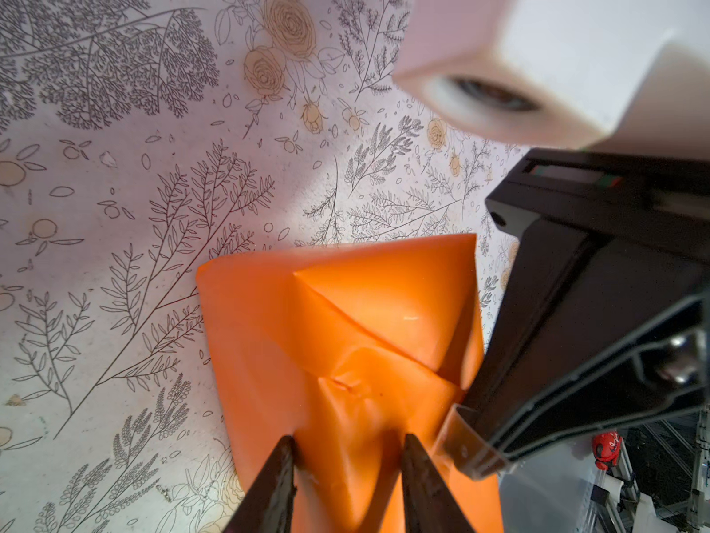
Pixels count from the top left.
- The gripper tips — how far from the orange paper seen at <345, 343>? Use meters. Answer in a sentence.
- Measured from the fingertips, the orange paper seen at <345, 343> is 0.040 m away.
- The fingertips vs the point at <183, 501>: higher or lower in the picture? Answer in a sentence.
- The fingertips are higher in the picture.
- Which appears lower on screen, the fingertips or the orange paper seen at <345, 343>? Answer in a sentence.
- In the camera image, the fingertips appear lower than the orange paper seen at <345, 343>.
